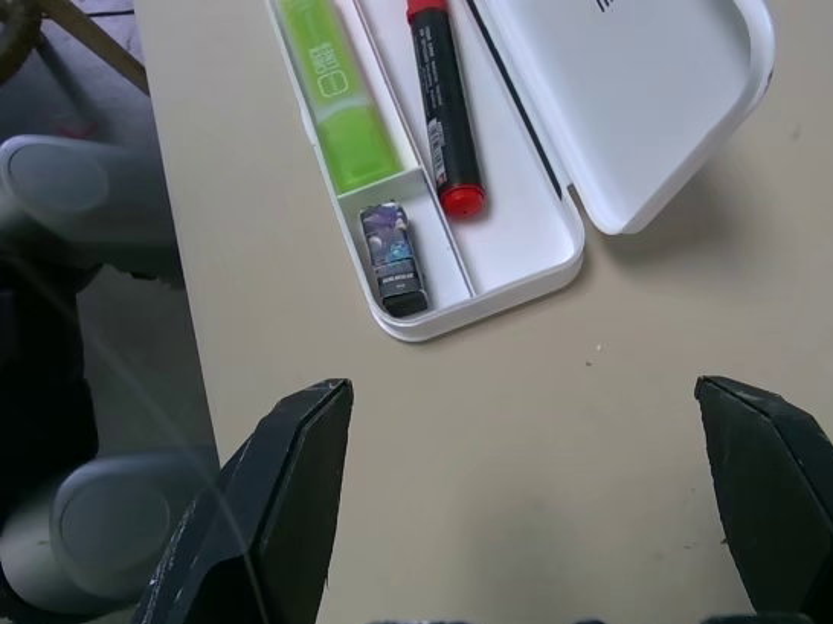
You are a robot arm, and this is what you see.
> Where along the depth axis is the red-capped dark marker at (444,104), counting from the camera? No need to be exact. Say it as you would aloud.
Twenty-four centimetres.
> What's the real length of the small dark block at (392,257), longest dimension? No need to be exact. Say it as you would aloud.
Four centimetres.
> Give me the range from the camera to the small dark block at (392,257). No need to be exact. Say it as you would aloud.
Twenty-three centimetres.
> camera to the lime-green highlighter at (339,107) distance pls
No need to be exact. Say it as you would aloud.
Twenty-five centimetres.
